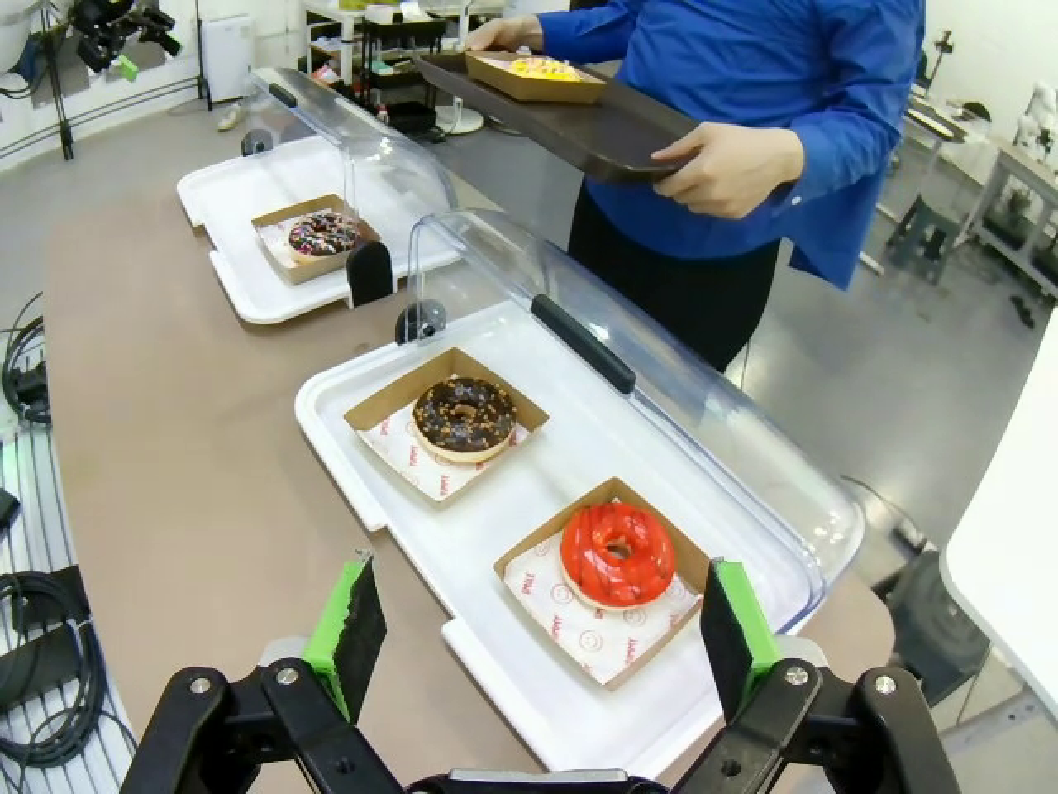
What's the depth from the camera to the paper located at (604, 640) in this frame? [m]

It's roughly 0.434 m from the lens.

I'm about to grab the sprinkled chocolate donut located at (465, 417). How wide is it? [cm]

Around 9.4 cm across.

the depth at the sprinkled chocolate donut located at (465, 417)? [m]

Approximately 0.543 m.

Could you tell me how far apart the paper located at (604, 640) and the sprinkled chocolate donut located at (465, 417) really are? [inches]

That's roughly 9.2 in.

